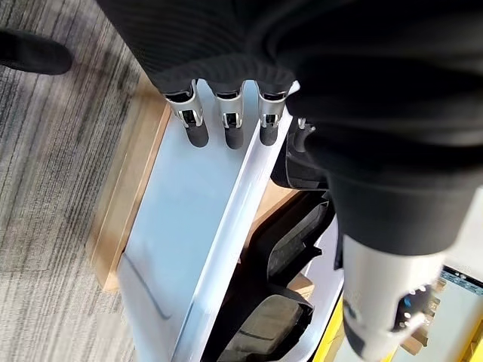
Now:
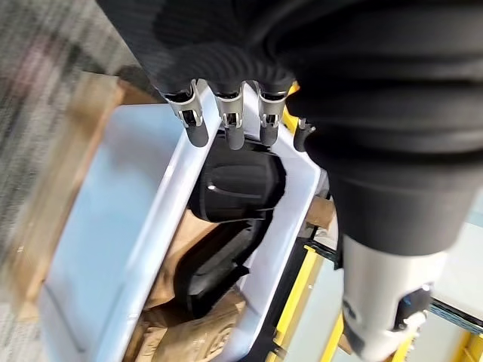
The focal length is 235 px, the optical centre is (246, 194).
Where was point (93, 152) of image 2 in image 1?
[164, 129]
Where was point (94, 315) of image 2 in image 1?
[178, 284]
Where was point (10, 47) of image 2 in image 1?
[82, 32]
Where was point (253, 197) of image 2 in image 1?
hidden
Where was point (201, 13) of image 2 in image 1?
on the gripper
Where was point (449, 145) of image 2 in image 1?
on the gripper
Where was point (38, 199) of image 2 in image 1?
[115, 179]
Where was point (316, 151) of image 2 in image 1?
on the gripper
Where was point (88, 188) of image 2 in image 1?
[161, 163]
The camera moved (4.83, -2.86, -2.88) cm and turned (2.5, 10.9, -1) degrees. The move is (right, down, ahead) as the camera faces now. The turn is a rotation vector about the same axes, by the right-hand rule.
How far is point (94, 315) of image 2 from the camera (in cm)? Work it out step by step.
In image 1: (178, 284)
Lens distortion: small
Without the rotation = (178, 284) rotated by (-2.5, -10.9, 1) degrees = (122, 302)
Parallax in x = 122 - 94 = 28 px
Pixels from centre = 122 - 246 = -124 px
Depth = (focal length * move right - pixels from centre * move ahead) / parallax = (235 * 4.83 - (-124) * (-2.88)) / 28 = (1135.05 - 357.12) / 28 = 777.93 / 28 = 27.8 cm
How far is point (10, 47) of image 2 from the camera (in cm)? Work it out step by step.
In image 1: (82, 32)
Lens distortion: too large to triangulate
Depth by eye: about 45.4 cm
